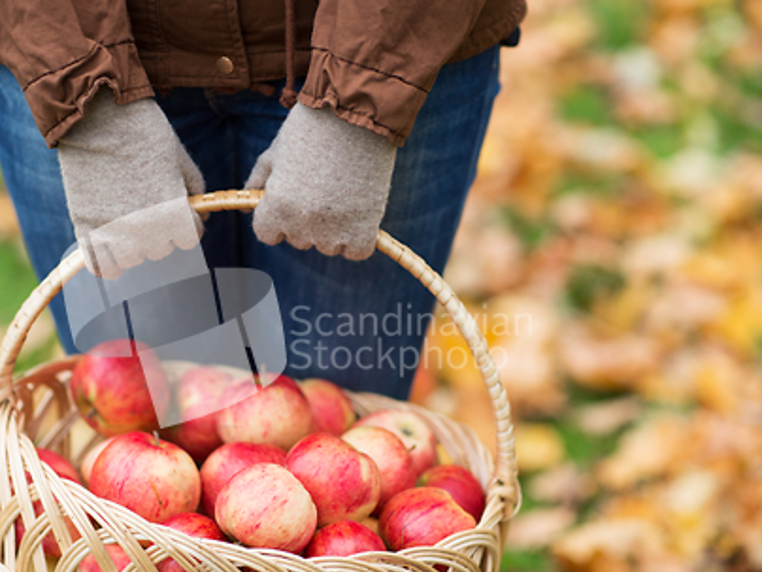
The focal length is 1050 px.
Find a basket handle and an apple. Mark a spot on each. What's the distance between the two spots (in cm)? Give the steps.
Basket handle: at (249, 202), depth ≈ 72.1 cm
Apple: at (146, 476), depth ≈ 76.4 cm
Difference in the image plane ≈ 20.9 cm
Depth difference = 76.4 − 72.1 = 4.3 cm
Total distance = √(difference in the image plane² + depth difference²) = √(20.9² + 4.3²) = 21.3 cm
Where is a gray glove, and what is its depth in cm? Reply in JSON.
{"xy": [129, 185], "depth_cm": 70.1}
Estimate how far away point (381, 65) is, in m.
0.67
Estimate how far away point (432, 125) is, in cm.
77.9
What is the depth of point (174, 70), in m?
0.74
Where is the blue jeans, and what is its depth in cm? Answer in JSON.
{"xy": [306, 282], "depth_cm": 85.5}
